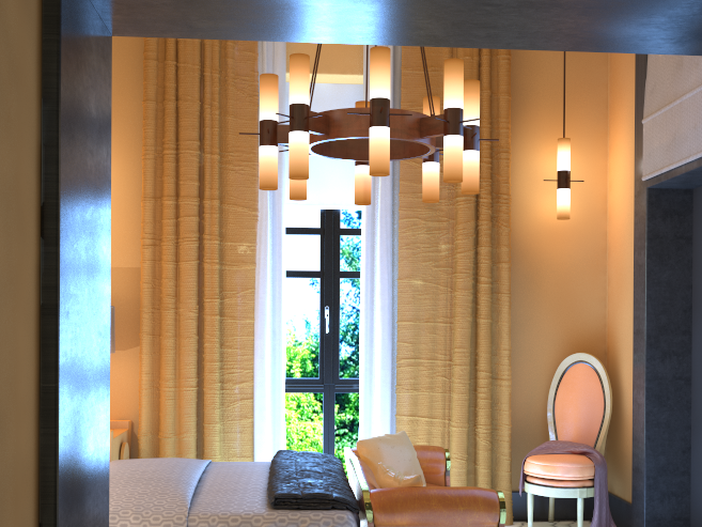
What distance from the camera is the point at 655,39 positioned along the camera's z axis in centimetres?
265

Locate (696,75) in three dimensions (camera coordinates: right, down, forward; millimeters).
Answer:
(1821, -989, 5031)

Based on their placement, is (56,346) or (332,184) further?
(332,184)

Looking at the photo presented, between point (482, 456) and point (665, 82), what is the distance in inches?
101

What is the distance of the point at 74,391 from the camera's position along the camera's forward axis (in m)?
2.20

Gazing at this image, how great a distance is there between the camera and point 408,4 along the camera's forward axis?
7.89 feet

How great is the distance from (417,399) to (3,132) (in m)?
4.67

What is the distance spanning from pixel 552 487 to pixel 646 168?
2.01m

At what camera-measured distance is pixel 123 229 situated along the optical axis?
6.31 metres

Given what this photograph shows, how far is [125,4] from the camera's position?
244 centimetres

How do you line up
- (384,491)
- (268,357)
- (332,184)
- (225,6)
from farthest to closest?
(332,184), (268,357), (384,491), (225,6)

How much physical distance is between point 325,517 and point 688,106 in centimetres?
296

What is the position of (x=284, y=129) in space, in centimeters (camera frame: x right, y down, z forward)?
(-31, -62, 449)

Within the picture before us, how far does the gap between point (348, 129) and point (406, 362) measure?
2368 mm

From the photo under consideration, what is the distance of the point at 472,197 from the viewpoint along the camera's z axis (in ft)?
20.5

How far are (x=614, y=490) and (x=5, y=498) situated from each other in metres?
5.15

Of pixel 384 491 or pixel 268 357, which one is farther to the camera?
pixel 268 357

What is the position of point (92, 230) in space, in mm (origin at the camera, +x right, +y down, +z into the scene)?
(-651, -82, 2421)

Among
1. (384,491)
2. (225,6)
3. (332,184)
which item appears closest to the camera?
(225,6)

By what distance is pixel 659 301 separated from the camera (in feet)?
18.6

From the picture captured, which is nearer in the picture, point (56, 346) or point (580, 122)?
point (56, 346)

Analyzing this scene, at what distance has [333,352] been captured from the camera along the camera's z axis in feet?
21.6

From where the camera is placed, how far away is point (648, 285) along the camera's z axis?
223 inches
